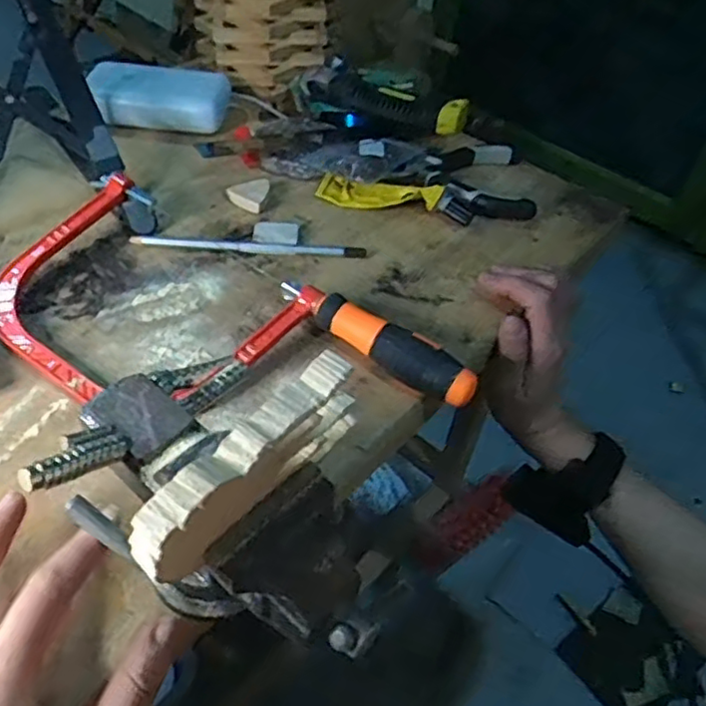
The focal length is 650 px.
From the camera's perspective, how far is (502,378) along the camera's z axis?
1.508 ft

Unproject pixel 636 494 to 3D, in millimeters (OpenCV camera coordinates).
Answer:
(208, 103, 476)

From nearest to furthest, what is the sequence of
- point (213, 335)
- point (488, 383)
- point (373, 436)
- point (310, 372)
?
point (310, 372)
point (373, 436)
point (213, 335)
point (488, 383)

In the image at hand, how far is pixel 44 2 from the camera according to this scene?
1.72 metres

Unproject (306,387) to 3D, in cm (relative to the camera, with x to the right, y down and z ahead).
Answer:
(-1.6, 1.2, 22.2)

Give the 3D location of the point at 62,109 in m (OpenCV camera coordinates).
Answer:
(-0.214, -0.179, 0.478)

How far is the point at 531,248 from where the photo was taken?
0.51m

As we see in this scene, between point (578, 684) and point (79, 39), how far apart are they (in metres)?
1.91

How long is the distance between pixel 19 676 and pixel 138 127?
1.520 ft

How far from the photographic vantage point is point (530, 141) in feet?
5.50

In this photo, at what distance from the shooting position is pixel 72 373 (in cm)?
37.1

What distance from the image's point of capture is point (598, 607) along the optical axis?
0.90 metres

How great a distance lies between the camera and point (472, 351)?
429mm

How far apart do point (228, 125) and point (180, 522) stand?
50.6 cm

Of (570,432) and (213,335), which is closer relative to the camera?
(213,335)

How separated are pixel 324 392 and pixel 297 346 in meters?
0.20

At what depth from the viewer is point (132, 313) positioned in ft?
1.38

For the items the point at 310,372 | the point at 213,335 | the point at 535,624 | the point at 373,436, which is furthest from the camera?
the point at 535,624

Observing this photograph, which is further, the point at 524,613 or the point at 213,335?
the point at 524,613

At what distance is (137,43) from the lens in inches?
67.38

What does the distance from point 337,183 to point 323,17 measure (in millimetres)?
178

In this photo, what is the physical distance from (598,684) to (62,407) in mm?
813

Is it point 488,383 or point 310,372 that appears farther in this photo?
point 488,383
